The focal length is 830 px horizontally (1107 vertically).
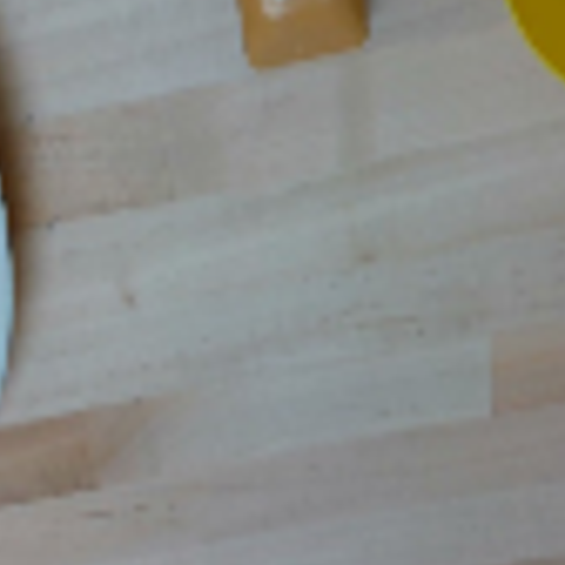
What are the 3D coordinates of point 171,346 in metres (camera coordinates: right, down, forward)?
(-0.054, 0.023, 0.408)

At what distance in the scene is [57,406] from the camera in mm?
421

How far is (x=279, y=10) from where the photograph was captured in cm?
32.0

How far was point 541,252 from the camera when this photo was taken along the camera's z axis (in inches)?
15.04

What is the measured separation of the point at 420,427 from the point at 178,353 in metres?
0.124

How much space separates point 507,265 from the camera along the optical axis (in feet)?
1.264

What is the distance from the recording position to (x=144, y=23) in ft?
1.161

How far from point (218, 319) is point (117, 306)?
0.158 ft

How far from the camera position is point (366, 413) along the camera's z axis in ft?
1.365

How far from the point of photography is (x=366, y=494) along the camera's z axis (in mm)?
433

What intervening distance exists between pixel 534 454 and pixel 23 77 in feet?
0.916

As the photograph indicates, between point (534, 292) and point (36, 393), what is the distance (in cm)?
24.5

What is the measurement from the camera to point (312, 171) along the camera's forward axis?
374mm

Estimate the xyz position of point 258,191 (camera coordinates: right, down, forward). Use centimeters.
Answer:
(-1.1, -3.1, 37.8)

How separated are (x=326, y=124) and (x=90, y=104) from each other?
0.103 meters

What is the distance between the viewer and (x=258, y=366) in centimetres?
40.9

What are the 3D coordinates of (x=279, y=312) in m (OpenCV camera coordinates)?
(-0.002, 0.011, 0.399)

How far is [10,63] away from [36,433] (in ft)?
0.468
